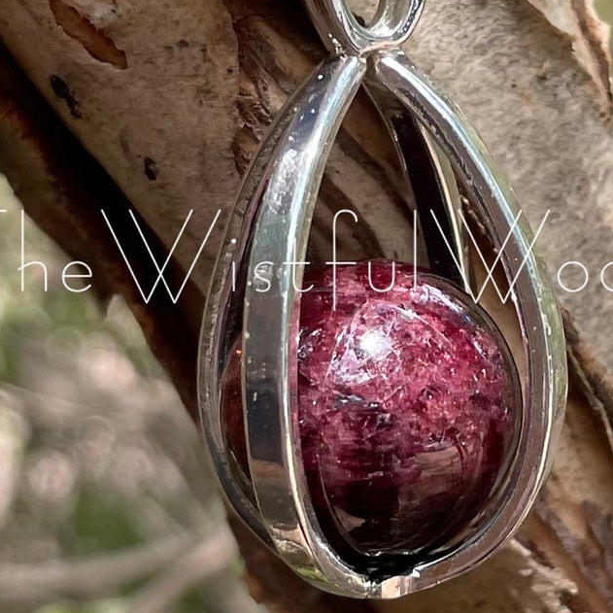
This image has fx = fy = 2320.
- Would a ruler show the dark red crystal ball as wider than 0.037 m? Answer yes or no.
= no
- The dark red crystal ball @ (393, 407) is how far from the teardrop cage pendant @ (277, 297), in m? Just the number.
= 0.010
